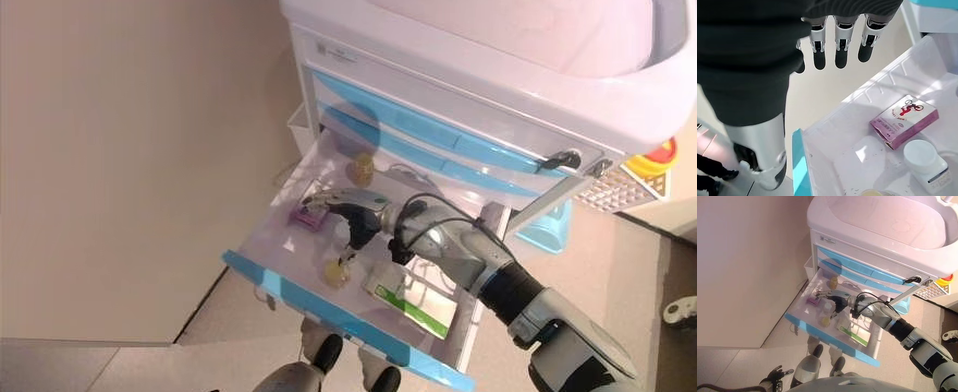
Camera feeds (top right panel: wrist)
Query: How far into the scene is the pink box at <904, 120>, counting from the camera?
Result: Approximately 27.6 centimetres
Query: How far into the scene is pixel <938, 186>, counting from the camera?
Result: Approximately 18.5 centimetres
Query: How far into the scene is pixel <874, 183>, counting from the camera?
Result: Approximately 24.4 centimetres
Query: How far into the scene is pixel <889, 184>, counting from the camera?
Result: Approximately 23.1 centimetres
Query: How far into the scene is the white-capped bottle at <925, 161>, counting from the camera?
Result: Approximately 17.0 centimetres
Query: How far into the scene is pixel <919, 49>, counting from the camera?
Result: Approximately 28.7 centimetres
